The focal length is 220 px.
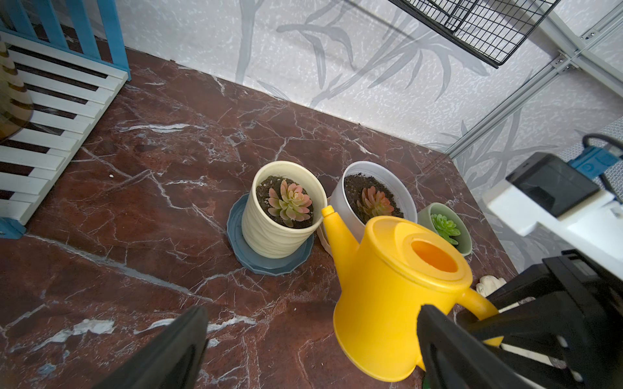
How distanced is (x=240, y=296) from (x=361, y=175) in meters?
0.25

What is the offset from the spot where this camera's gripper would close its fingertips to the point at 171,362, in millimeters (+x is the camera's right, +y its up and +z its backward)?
(-47, -3, 21)

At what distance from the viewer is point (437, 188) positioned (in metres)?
0.66

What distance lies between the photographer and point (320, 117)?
1.950 feet

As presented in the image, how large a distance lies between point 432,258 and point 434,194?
0.49m

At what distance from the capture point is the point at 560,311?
0.14 m

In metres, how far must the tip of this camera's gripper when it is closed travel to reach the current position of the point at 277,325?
0.23

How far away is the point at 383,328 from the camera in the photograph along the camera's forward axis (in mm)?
193

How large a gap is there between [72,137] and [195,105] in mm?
191

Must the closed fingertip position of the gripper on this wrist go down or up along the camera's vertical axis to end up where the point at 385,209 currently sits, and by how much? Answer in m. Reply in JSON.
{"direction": "up", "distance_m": 0.028}

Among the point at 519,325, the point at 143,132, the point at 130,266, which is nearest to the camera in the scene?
the point at 519,325

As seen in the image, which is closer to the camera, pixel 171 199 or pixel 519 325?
pixel 519 325

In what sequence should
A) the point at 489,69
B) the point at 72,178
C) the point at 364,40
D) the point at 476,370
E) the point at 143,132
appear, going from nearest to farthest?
the point at 476,370
the point at 72,178
the point at 143,132
the point at 364,40
the point at 489,69

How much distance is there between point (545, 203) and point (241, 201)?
32.4 cm

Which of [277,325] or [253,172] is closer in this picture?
[277,325]

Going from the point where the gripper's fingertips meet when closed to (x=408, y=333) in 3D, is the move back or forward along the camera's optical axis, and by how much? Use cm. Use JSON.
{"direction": "forward", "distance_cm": 9.1}

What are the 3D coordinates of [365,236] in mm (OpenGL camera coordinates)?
(52, -38, -207)

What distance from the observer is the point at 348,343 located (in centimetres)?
22.0

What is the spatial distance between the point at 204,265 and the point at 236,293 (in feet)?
0.18

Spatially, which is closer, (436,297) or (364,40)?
(436,297)

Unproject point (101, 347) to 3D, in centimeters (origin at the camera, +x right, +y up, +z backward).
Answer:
(-20.4, -14.2, -21.4)

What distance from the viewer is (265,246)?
0.29 m

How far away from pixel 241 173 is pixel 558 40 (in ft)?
2.75

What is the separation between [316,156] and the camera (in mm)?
501

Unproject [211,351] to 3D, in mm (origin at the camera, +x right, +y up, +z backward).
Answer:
(-111, -167, -246)

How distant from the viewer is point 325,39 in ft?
1.66

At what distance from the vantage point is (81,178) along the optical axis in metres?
0.28
